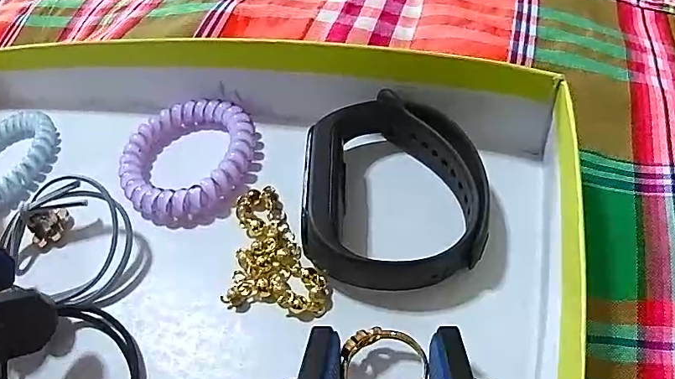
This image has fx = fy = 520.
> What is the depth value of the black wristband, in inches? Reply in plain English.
Approximately 6.3 in.
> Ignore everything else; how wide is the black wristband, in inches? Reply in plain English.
That'd be about 2.0 in.
